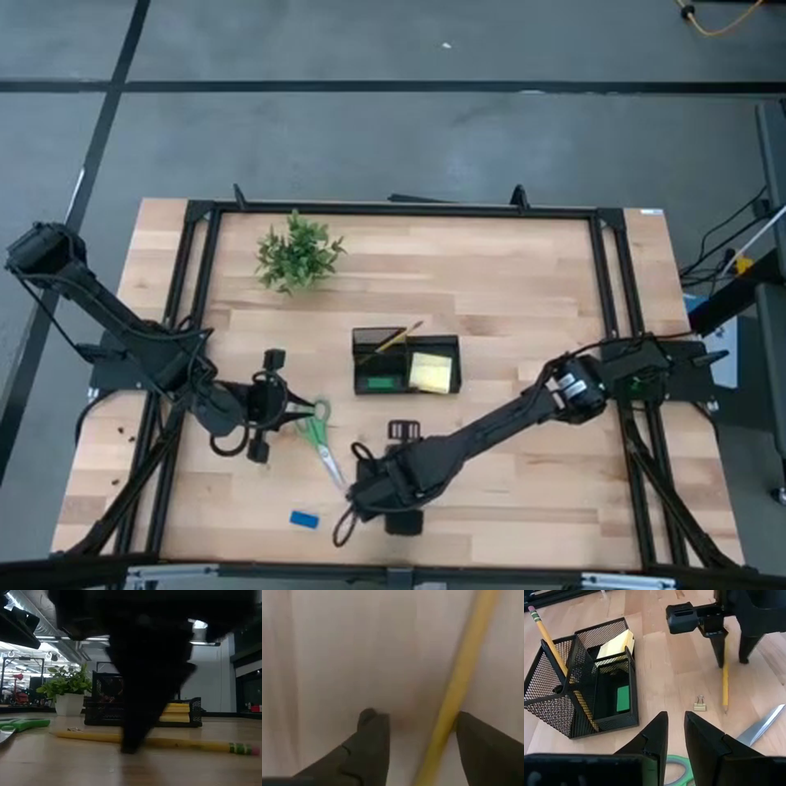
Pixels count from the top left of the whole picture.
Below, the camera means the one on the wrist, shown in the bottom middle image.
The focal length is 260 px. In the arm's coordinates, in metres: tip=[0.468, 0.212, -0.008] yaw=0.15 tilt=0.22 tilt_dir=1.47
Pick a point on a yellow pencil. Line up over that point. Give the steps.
Yellow pencil: pixel (462, 677)
Going straight down, the gripper lands at: (429, 727)
Gap right in the picture ≈ 0.012 m
Gap up in the picture ≈ 0.021 m
Picture right, in the arm's axes = (cos(yaw), sin(yaw)) = (cos(0.15), sin(0.15)) = (0.989, 0.149)
Picture up, in the arm's axes = (-sin(yaw), cos(yaw)) = (-0.149, 0.989)
Move = gap right × picture right + gap up × picture up = 0.012 × (0.989, 0.149) + 0.021 × (-0.149, 0.989) = (0.009, 0.023) m
New position = tip + move = (0.468, 0.212) + (0.009, 0.023) = (0.477, 0.235) m
Distance to move = √(0.009² + 0.023²) = 0.025 m
Lined up before the move (within 0.02 m)? 0.025 ≥ 0.02, so no
